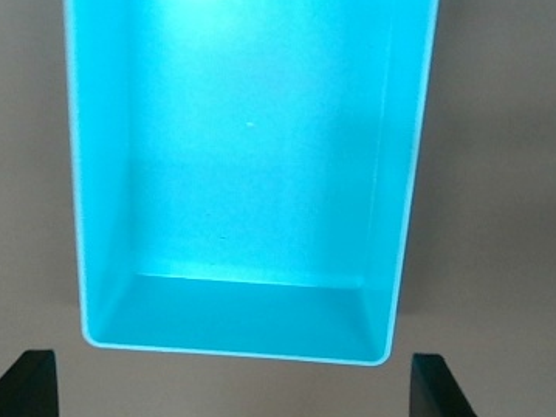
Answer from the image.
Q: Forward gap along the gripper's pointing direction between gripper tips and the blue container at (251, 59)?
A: Around 34.9 cm to go.
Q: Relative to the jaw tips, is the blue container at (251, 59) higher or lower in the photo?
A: The blue container at (251, 59) is higher in the photo.
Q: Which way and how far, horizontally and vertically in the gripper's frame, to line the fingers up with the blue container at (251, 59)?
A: It's 0.7 cm to the left and 11.6 cm up.
